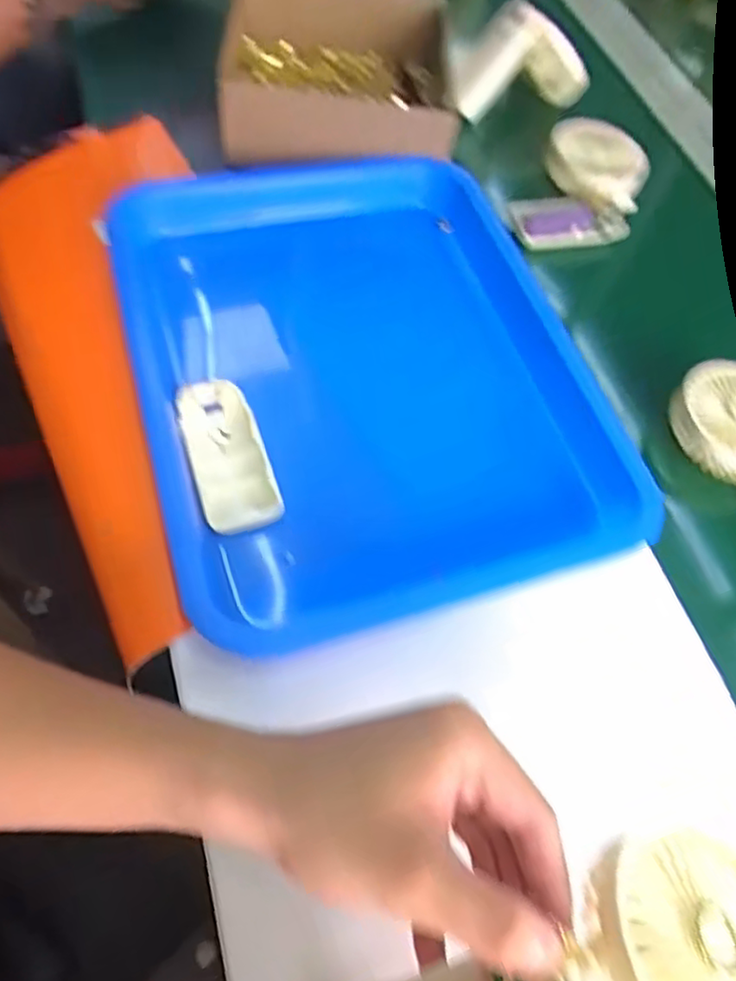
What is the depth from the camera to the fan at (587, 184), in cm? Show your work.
Edge pixels: (507, 207), (637, 207)
Real span across the line of sight ≈ 12.0 cm
Span in the image = 637 − 507 = 130 px
Focal length ≈ 670 px
Depth = focal length × real span ÷ span in the image = 670 × 12.0 ÷ 130 = 61.8 cm
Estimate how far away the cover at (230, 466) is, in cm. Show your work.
Edge pixels: (203, 382), (250, 531)
Real span across the line of sight ≈ 10.1 cm
Span in the image = √((250 − 203)² + (531 − 382)²) = 156 px
Depth = focal length × real span ÷ span in the image = 670 × 10.1 ÷ 156 = 43.4 cm
